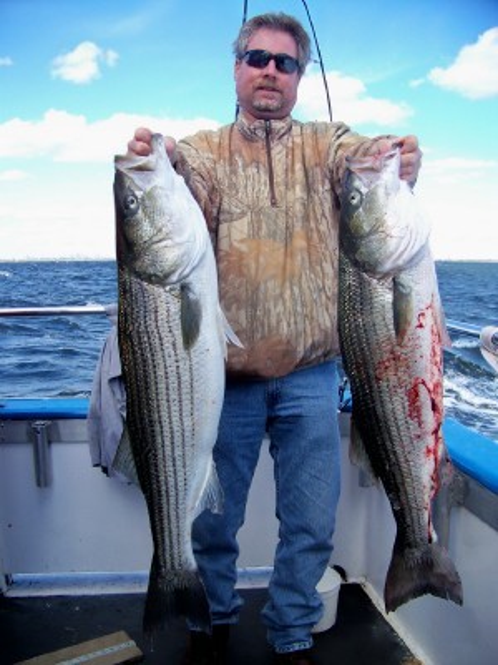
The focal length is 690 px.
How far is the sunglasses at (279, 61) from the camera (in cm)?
170.0
